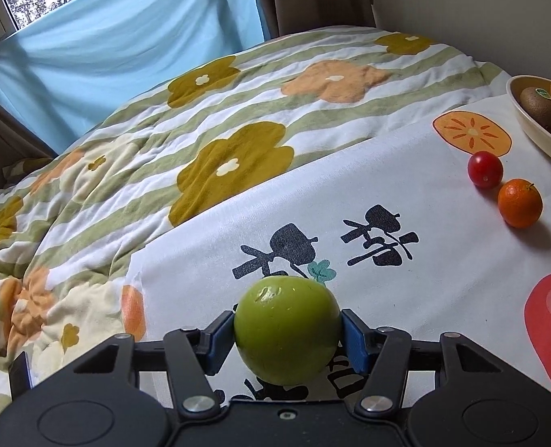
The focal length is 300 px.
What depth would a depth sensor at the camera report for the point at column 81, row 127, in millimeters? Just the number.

1180

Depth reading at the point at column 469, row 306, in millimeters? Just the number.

150

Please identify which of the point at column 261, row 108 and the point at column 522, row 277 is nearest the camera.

point at column 522, row 277

